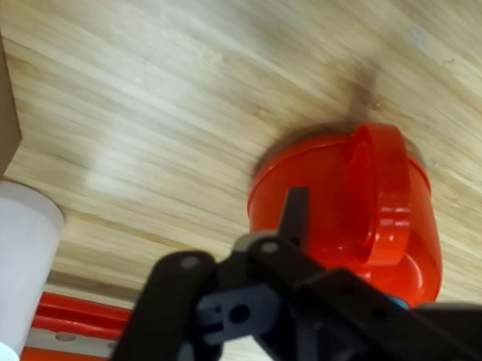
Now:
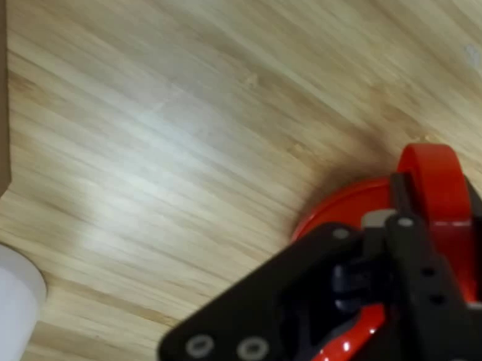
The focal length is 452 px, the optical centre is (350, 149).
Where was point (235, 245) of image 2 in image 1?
[217, 187]
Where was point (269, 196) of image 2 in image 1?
[241, 149]
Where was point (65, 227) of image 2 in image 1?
[72, 173]
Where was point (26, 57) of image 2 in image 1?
[19, 42]
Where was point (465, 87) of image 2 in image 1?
[411, 63]
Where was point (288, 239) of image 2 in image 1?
[261, 183]
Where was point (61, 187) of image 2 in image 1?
[64, 142]
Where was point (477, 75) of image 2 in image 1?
[422, 53]
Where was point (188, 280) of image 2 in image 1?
[180, 212]
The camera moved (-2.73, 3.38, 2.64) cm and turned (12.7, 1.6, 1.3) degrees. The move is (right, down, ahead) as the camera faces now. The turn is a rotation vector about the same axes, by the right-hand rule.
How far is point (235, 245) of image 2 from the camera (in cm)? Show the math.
In image 1: (217, 187)
Lens distortion: small
With the camera's turn undone = (217, 187) rotated by (-12.7, -1.6, -1.3) degrees = (199, 296)
Shift in y = 296 - 245 = 51 px
Pixels from centre = 296 - 149 = 147 px
Depth = (focal length · move down - pixels from centre · move ahead) / shift = (452 · 3.38 - 147 · 2.64) / 51 = (1527.76 - 388.08) / 51 = 1139.68 / 51 = 22.3 cm
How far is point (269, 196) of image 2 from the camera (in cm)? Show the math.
In image 1: (241, 149)
Lens distortion: small
With the camera's turn undone = (241, 149) rotated by (-12.7, -1.6, -1.3) degrees = (226, 254)
Shift in y = 254 - 196 = 58 px
Pixels from centre = 254 - 149 = 105 px
Depth = (focal length · move down - pixels from centre · move ahead) / shift = (452 · 3.38 - 105 · 2.64) / 58 = (1527.76 - 277.2) / 58 = 1250.56 / 58 = 21.6 cm
